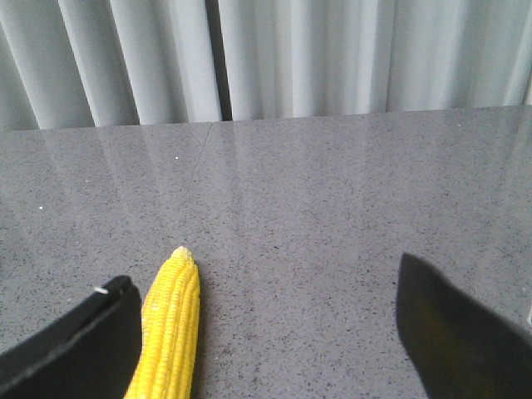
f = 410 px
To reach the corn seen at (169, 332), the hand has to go left.
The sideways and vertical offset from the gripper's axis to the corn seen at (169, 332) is 7.3 cm left and 13.6 cm down.
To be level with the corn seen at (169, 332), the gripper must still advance 15.0 cm.
